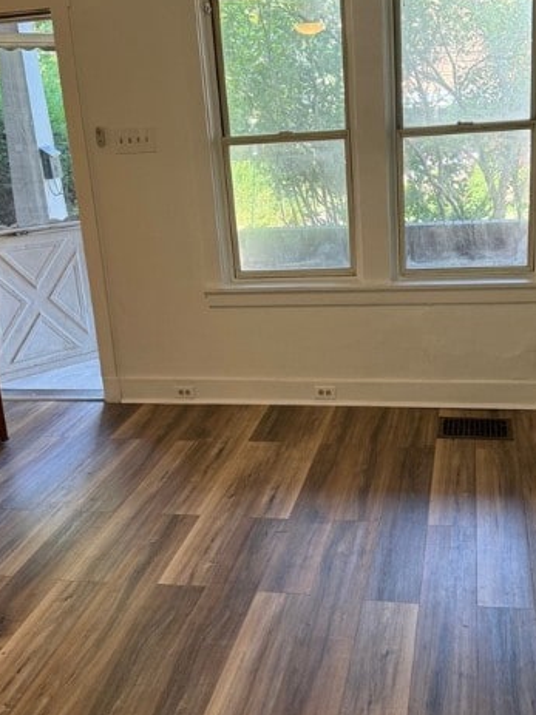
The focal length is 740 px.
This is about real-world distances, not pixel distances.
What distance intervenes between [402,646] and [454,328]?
2009mm

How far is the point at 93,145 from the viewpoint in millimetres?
4048

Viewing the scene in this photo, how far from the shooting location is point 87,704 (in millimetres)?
2133

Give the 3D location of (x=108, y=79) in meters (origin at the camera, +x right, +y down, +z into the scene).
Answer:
(-0.83, -1.47, 3.93)

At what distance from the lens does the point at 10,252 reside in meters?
5.92

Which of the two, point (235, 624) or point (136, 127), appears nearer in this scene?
point (235, 624)

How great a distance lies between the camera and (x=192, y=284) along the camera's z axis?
4.17 meters

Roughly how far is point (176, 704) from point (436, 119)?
9.48ft

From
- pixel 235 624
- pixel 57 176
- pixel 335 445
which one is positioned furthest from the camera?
pixel 57 176

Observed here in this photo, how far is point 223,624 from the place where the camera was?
94.9 inches

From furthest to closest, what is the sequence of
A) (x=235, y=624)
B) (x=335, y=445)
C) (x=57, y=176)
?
1. (x=57, y=176)
2. (x=335, y=445)
3. (x=235, y=624)

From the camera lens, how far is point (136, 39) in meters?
3.83

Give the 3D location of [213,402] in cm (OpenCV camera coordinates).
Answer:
(-31, 26, 433)

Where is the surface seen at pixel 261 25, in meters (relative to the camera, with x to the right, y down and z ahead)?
(-0.03, -1.69, 3.75)

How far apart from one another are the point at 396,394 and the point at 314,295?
708mm

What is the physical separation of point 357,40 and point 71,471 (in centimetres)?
252

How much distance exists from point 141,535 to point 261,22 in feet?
8.46

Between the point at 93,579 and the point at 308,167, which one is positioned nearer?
the point at 93,579

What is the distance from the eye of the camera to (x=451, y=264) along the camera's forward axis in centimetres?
385

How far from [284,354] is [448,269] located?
1020 millimetres

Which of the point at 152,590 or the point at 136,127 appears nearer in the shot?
the point at 152,590

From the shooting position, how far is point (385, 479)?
3266 mm

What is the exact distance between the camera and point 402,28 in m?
3.58
